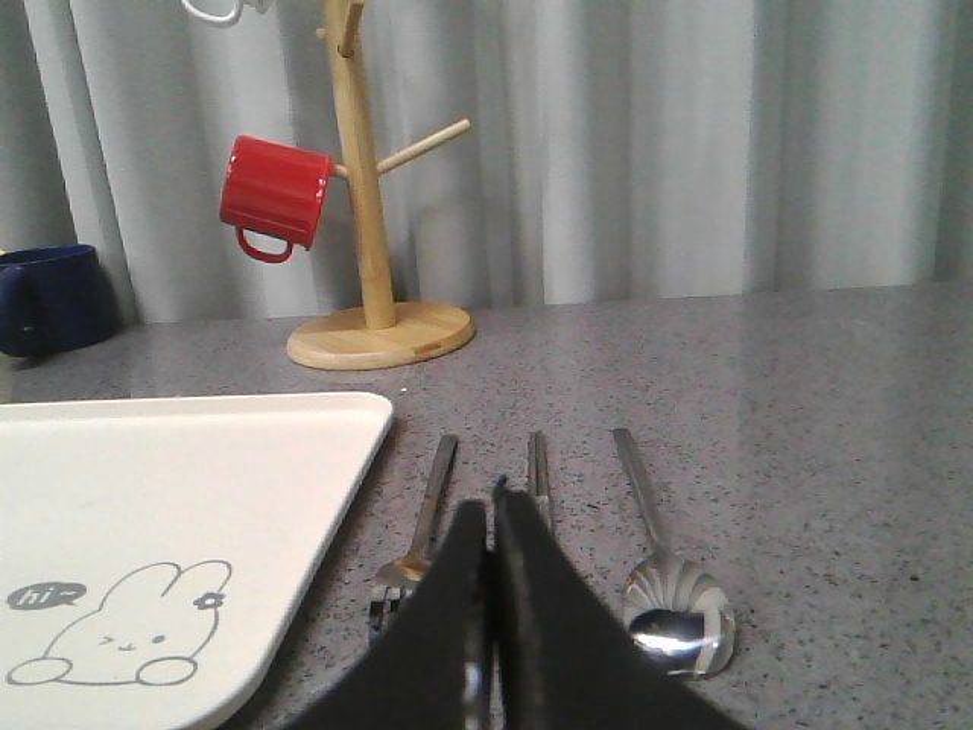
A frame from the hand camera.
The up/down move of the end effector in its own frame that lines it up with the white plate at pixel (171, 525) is 5.1 in down.
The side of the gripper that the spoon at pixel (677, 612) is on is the right.
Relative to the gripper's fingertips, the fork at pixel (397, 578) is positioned 1.4 in to the left, 4.1 in down and 5.1 in forward.
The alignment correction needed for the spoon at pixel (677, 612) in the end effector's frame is 2.4 in to the right and 4.0 in down.
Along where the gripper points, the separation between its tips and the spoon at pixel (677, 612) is 4.2 in.
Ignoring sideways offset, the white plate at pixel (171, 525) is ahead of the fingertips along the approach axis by 7.9 in.
